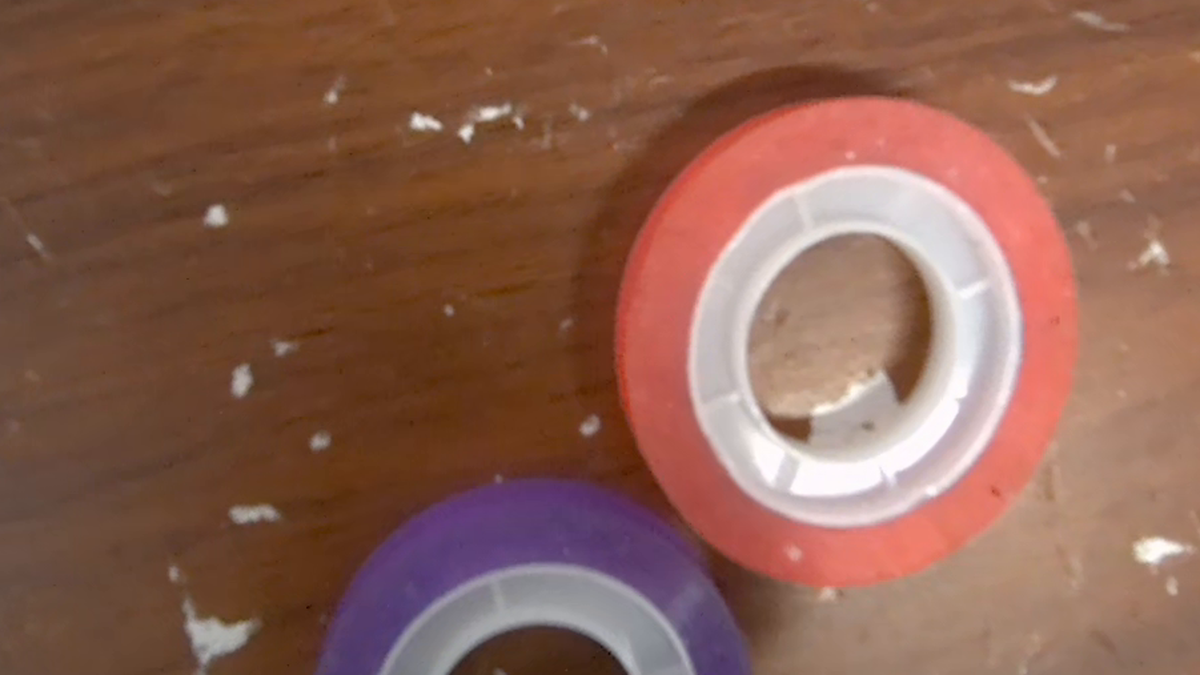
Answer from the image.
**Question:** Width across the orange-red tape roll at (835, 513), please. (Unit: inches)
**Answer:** That'd be about 2.2 inches.

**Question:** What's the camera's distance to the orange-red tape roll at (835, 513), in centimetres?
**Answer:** Looks like 10.6 centimetres.

